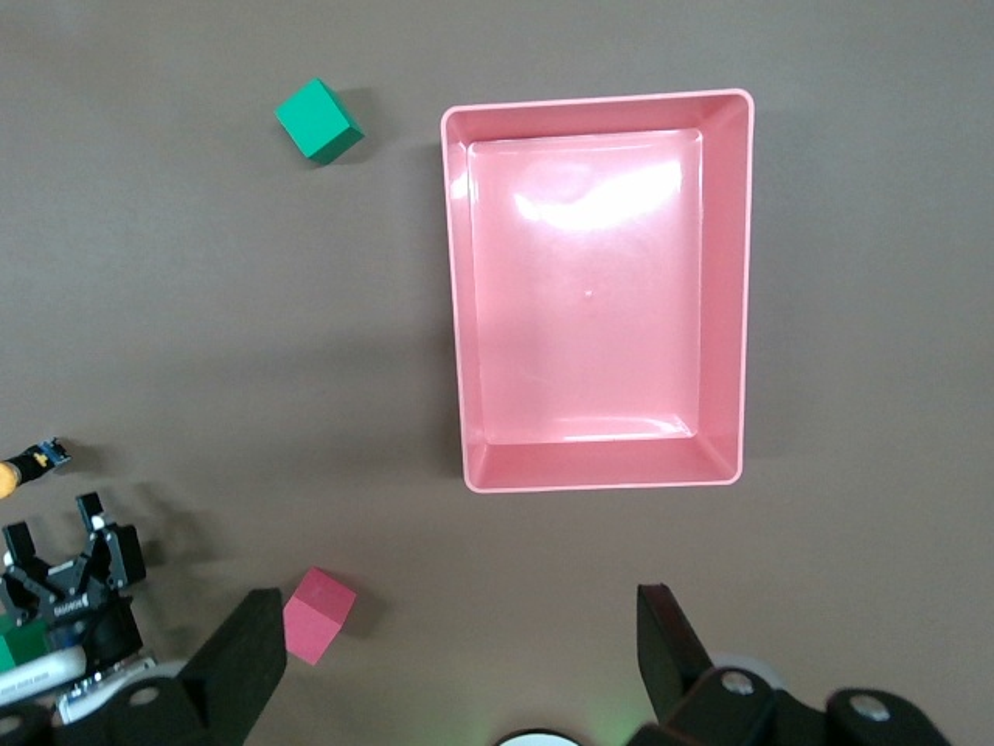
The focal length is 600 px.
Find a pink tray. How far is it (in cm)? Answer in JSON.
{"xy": [598, 210], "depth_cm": 56.8}
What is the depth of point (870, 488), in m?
0.616
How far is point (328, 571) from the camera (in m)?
0.666
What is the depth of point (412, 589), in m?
0.667
